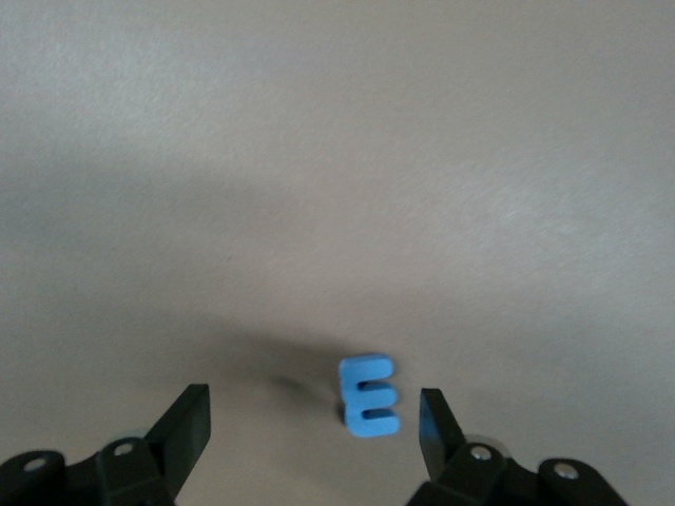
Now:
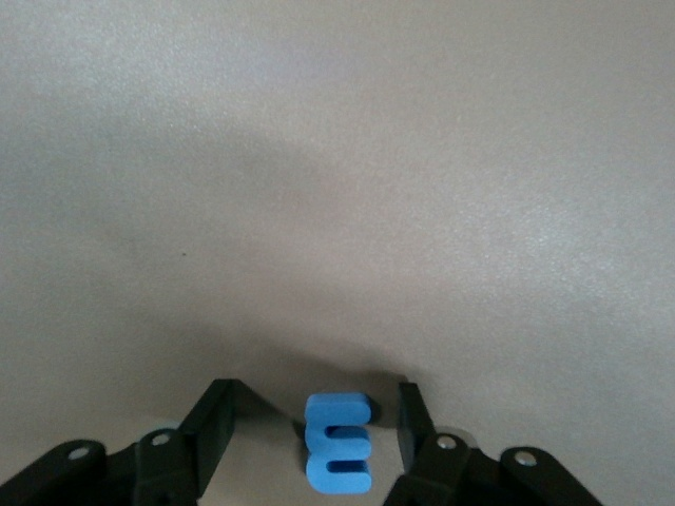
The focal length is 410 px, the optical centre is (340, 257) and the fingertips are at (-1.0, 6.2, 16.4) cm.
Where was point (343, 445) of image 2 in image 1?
[373, 396]
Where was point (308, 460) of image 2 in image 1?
[345, 410]
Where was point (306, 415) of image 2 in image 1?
[340, 375]
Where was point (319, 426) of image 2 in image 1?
[351, 383]
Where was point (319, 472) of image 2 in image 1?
[355, 420]
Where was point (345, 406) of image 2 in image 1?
[371, 364]
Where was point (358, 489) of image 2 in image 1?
[388, 431]
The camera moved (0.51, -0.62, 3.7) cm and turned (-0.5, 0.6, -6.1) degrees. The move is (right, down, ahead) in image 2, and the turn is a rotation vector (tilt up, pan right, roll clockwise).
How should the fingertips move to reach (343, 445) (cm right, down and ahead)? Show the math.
In image 1: (373, 396)
Lens distortion: small
Without the rotation = (373, 396) rotated by (0.5, -0.6, 6.1) degrees = (354, 394)
Shift in y = 394 − 445 = -51 px
Pixels from centre = 394 − 257 = 137 px
Depth = (focal length × move down − pixels from centre × move ahead) / shift = (410 × (-0.62) − 137 × 3.7) / (-51) = (-254.2 − 506.9) / (-51) = -761.1 / (-51) = 14.9 cm
Right of the camera = (x − centre x) × depth / focal length = (343 − 340) × 14.9 / 410 = 0.1 cm
Down from the camera = (y − centre y) × depth / focal length = (445 − 257) × 14.9 / 410 = 6.8 cm
Offset = (right, down, depth) − fingertips = (0.1, 6.8, 14.9) − (-1.0, 6.2, 16.4) = (1.1, 0.6, -1.5) cm
Between the fingers? yes
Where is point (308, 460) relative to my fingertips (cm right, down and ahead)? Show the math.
In image 1: (345, 410)
Lens distortion: small
Without the rotation = (345, 410) rotated by (0.5, -0.6, 6.1) degrees = (325, 405)
Shift in y = 405 − 460 = -55 px
Pixels from centre = 405 − 257 = 148 px
Depth = (focal length × move down − pixels from centre × move ahead) / shift = (410 × (-0.62) − 148 × 3.7) / (-55) = (-254.2 − 547.6) / (-55) = -801.8 / (-55) = 14.6 cm
Right of the camera = (x − centre x) × depth / focal length = (308 − 340) × 14.6 / 410 = -1.1 cm
Down from the camera = (y − centre y) × depth / focal length = (460 − 257) × 14.6 / 410 = 7.2 cm
Offset = (right, down, depth) − fingertips = (-1.1, 7.2, 14.6) − (-1.0, 6.2, 16.4) = (-0.1, 1.0, -1.8) cm
Between the fingers? yes
